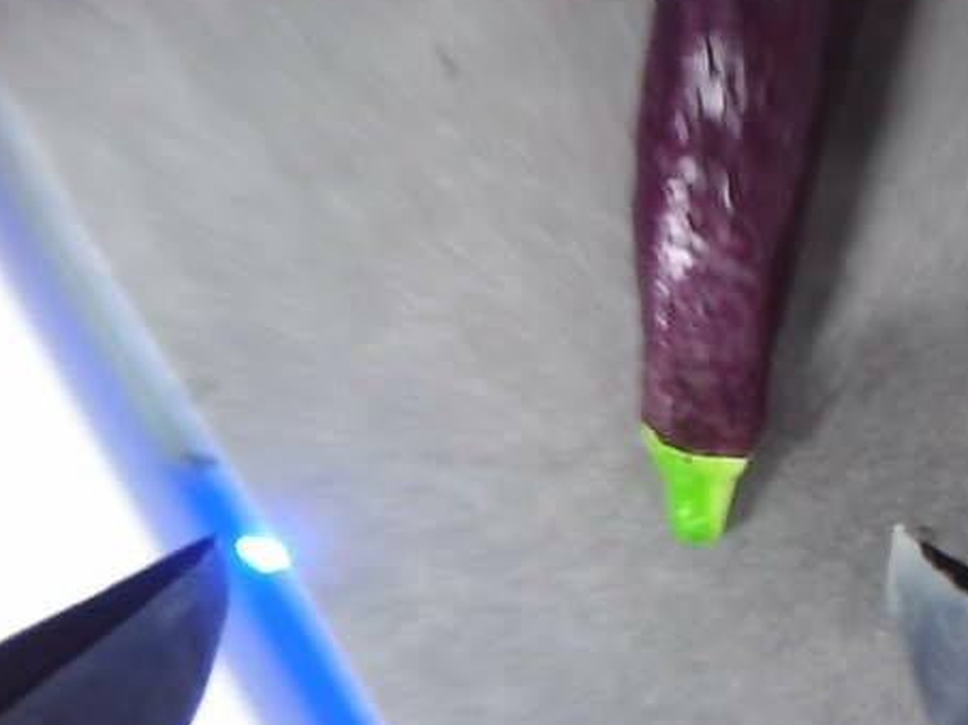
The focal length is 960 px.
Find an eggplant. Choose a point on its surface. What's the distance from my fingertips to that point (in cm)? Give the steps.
Where the fingertips would meet: at (571, 560), depth: about 13.4 cm
Eggplant: at (727, 189), depth: about 18.9 cm
Ahead = object depth - fingertip depth = 18.9 - 13.4 = 5.5 cm
Right of the fingertips: about 3.1 cm
Down from the fingertips: about -6.2 cm
Straight-line distance = sqrt(ahead^2 + right^2 + down^2) = sqrt(5.5^2 + 3.1^2 + (-6.2)^2) = 8.8 cm
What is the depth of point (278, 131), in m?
0.251
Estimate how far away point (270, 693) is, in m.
0.263
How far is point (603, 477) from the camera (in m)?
0.232
